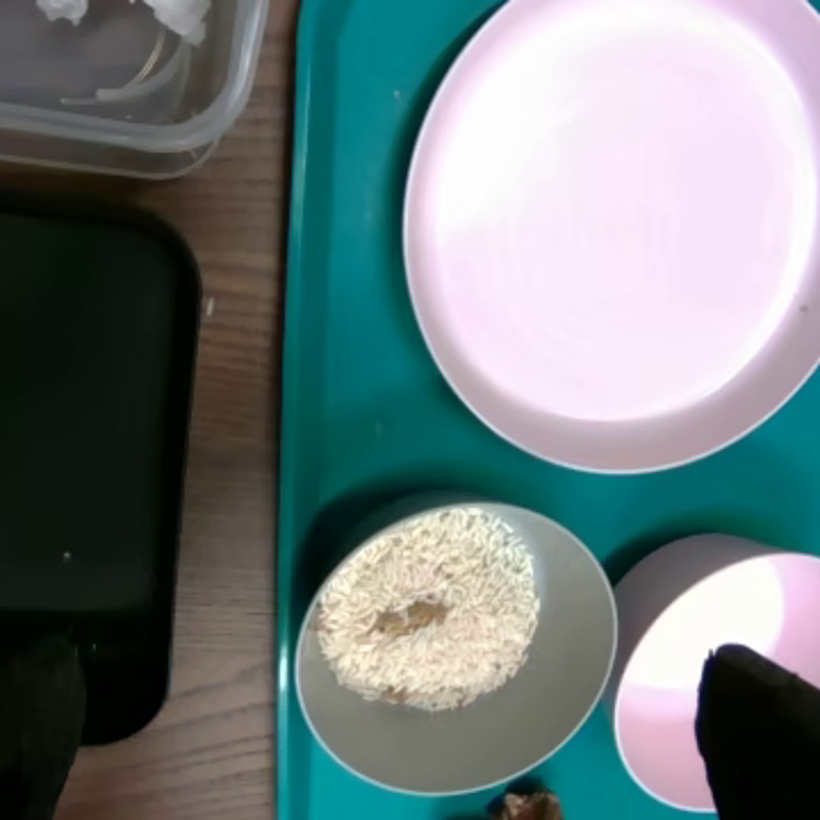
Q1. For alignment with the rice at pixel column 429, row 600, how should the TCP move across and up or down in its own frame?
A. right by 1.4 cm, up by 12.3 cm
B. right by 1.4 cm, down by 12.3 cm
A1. B

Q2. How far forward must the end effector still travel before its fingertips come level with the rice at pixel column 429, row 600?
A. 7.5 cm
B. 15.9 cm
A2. B

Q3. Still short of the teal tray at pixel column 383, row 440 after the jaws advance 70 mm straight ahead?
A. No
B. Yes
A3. B

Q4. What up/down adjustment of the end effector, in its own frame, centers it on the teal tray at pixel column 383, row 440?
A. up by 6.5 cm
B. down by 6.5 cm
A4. B

